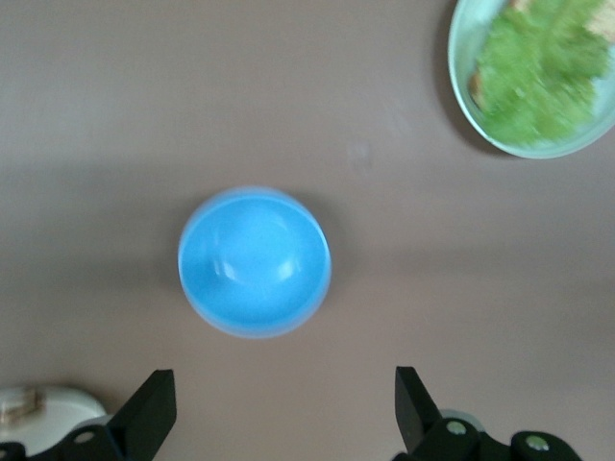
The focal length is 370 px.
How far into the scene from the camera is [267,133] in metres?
0.360

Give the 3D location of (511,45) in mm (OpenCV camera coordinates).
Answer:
(178, -167, 326)

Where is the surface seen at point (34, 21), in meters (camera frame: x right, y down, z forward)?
(-0.237, -0.183, 0.318)

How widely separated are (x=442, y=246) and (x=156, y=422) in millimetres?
344

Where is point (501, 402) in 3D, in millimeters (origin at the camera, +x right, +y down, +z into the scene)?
(241, 213, 466)

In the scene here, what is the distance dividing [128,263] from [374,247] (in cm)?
25.5

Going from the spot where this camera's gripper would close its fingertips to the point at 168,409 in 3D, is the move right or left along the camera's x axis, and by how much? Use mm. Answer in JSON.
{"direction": "left", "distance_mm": 45}

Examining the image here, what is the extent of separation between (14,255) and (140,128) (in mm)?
180

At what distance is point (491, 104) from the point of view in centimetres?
34.4

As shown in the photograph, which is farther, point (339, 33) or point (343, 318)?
point (343, 318)

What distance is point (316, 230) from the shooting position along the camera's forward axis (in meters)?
0.337

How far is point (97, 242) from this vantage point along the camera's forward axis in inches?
14.53

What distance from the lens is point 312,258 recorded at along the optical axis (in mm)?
360

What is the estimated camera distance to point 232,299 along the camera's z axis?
369 mm

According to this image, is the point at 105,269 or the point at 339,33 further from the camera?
the point at 105,269

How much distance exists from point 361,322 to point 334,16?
311mm

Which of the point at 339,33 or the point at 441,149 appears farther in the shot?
the point at 441,149

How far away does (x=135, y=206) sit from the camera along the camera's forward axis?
364mm

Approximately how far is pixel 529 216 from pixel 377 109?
0.686ft

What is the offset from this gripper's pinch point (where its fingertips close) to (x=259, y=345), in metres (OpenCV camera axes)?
(-0.046, 0.061, 0.250)

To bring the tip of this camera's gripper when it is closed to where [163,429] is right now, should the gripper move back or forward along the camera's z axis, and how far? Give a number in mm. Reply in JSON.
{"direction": "back", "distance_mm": 26}

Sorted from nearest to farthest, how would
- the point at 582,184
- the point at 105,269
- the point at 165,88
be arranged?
the point at 165,88
the point at 105,269
the point at 582,184

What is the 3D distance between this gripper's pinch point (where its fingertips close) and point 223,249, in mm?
223

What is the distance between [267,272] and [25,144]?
10.00 inches

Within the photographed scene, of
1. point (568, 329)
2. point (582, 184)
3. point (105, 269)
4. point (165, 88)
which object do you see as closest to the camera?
point (165, 88)

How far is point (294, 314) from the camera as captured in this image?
1.176 feet

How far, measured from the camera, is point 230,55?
0.339 meters
